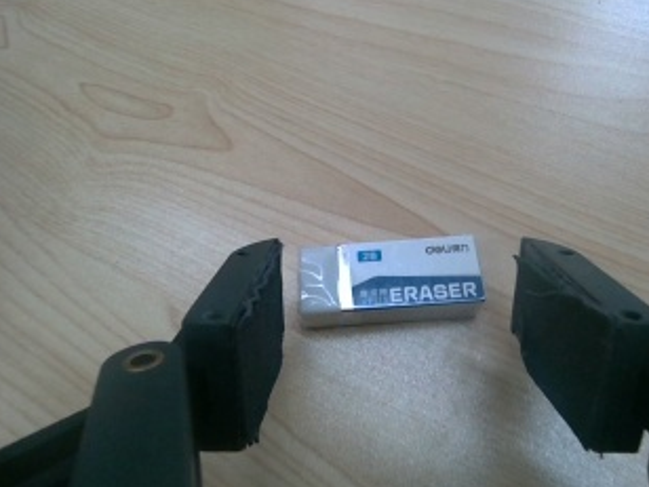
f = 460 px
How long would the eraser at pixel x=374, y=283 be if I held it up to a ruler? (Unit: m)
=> 0.042 meters end to end.
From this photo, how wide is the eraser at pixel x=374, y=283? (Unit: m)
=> Looks like 0.020 meters.
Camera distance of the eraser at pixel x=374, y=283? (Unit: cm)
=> 10.7 centimeters.
